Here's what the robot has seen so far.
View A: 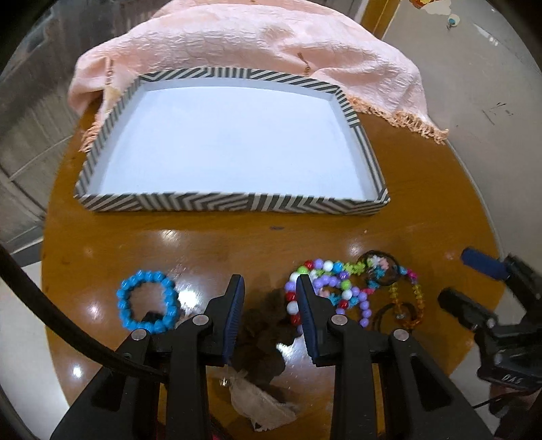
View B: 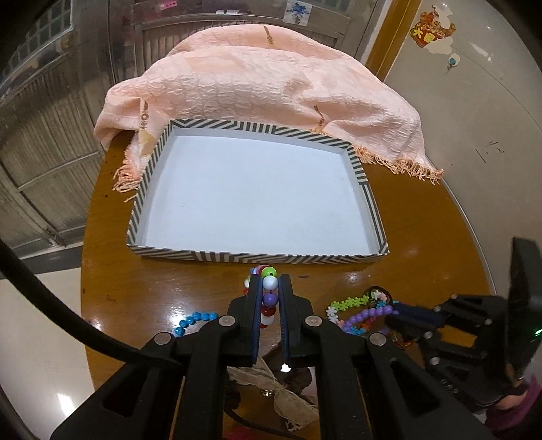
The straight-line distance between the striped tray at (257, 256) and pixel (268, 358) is 11.1 cm.
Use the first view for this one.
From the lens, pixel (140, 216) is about 18.1 cm away.
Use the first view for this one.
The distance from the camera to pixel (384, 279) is 19.6 cm.
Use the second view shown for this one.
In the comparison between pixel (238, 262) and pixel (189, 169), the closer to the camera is pixel (238, 262).
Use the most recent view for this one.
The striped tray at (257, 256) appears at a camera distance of 21.7 cm.
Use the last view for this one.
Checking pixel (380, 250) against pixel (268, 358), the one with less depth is pixel (268, 358).
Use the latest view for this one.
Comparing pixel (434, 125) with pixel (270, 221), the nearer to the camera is pixel (270, 221).
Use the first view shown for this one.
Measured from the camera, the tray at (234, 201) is 17.6 cm away.
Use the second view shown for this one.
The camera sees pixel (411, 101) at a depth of 50.3 cm.
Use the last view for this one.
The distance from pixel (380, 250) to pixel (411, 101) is 62.4 cm.
